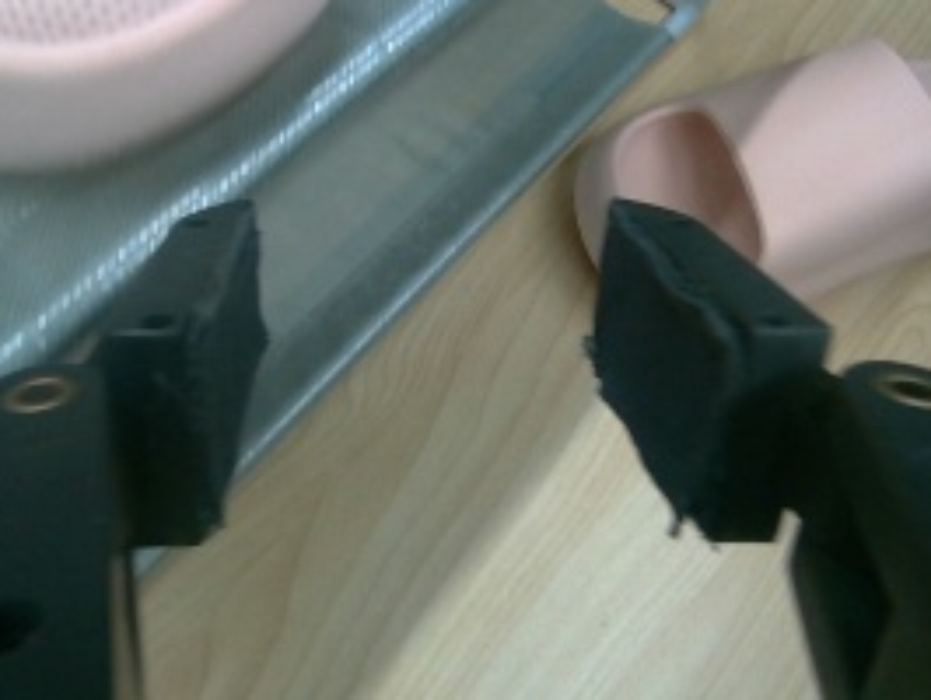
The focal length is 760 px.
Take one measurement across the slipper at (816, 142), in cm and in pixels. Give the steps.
Actual span ≈ 9.3 cm
Endpoints: (791, 65), (860, 275)
Span in pixels = √((860 − 791)² + (275 − 65)²) = 221 px
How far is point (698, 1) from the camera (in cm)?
39.1
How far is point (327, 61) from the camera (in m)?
0.133
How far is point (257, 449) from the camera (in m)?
0.290
